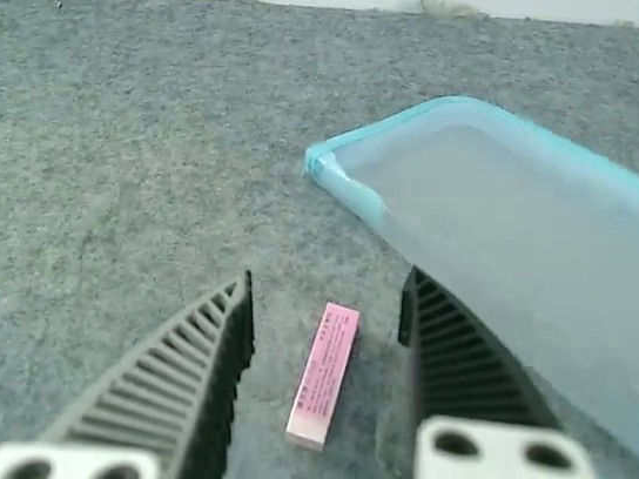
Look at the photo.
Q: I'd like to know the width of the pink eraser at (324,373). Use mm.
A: About 15 mm.
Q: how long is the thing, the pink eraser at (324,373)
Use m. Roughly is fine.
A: Maybe 0.06 m.
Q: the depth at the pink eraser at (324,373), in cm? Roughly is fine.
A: It's about 21 cm away.
